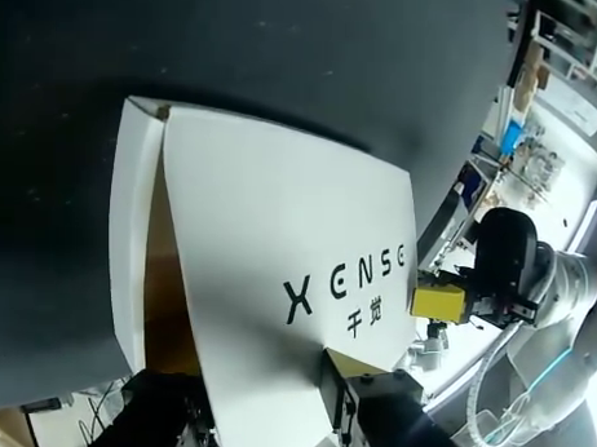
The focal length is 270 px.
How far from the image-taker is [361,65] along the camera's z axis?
0.509ft

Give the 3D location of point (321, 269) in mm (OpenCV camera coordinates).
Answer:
(10, 21, 123)

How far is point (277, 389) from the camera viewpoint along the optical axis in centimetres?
9.9

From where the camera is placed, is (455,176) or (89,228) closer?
(89,228)

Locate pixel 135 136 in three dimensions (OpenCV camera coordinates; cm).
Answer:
(-4.9, -2.8, 7.0)

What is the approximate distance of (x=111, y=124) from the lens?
0.080m

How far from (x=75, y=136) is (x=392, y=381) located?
0.144m

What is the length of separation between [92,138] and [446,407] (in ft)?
16.883

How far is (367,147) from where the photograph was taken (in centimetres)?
22.1

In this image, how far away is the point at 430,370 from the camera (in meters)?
1.124

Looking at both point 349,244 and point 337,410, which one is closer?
point 337,410

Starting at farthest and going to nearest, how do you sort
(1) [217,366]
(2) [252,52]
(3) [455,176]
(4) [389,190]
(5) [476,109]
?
(3) [455,176] > (5) [476,109] > (4) [389,190] > (2) [252,52] > (1) [217,366]

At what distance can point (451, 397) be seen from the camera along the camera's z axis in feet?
10.906

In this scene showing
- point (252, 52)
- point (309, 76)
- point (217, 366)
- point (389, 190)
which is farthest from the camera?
point (389, 190)

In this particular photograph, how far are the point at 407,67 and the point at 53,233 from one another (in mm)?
263

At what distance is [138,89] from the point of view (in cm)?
8.0

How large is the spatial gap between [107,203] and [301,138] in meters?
0.088

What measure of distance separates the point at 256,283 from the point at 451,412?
16.782 ft

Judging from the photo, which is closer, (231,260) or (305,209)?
(231,260)

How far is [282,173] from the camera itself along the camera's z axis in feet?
0.343

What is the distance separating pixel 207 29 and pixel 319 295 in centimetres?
12.6

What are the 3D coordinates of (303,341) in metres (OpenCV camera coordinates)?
(0.003, 0.052, 0.112)

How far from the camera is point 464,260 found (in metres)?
3.730
